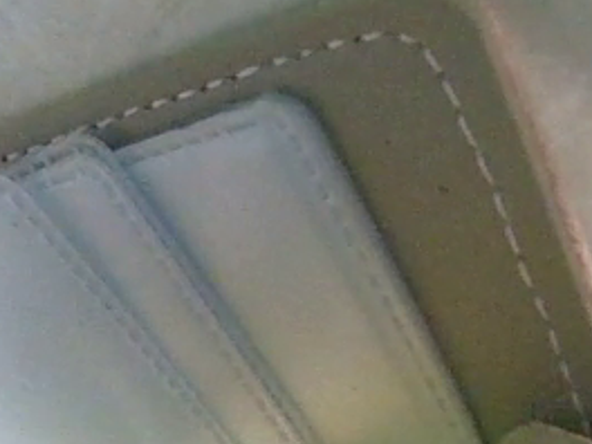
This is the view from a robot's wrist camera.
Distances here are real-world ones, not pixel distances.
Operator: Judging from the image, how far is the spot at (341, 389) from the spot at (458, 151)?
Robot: roughly 1 inch
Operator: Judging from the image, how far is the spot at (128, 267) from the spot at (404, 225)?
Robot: roughly 1 inch
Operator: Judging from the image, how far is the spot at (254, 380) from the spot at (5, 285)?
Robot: roughly 1 inch
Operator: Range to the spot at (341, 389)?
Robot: roughly 3 inches
